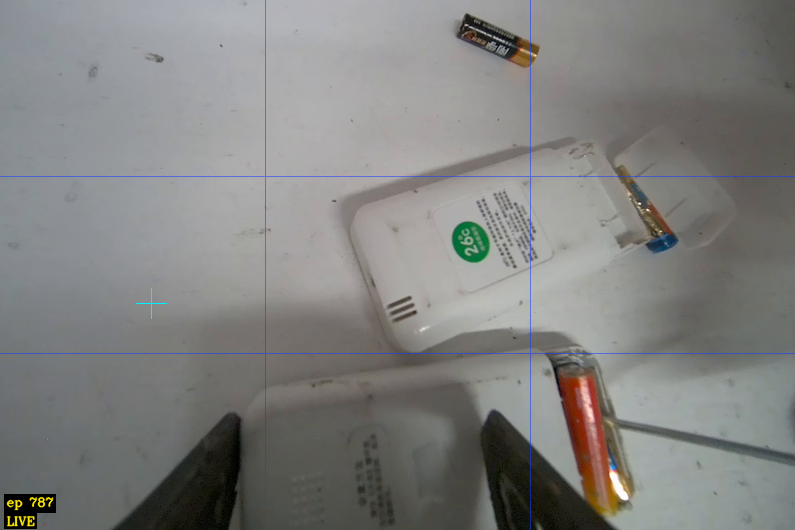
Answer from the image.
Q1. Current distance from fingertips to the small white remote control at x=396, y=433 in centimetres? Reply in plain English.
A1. I estimate 1.2 centimeters.

